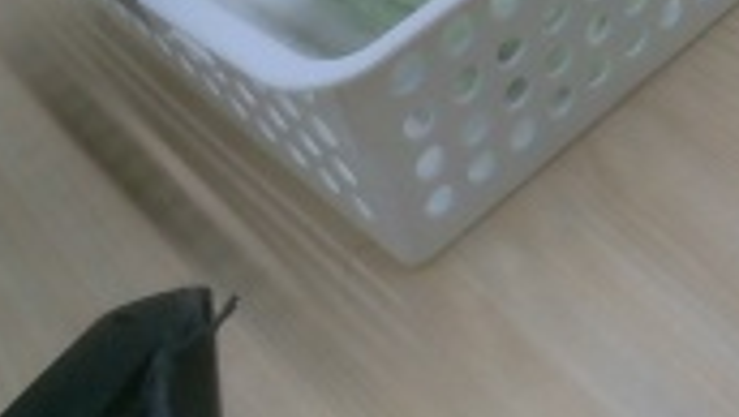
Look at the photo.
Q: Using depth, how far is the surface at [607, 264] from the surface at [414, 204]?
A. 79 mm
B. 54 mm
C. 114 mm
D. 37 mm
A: B
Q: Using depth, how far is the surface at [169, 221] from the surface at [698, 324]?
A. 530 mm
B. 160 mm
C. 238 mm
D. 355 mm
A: B
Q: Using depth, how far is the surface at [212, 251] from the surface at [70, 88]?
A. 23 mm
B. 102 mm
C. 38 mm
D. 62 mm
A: B
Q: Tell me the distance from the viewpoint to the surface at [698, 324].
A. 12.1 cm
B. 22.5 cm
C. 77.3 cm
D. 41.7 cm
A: B
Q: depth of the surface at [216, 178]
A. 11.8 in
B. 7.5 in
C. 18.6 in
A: A
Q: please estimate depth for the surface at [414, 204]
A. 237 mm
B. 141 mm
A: A
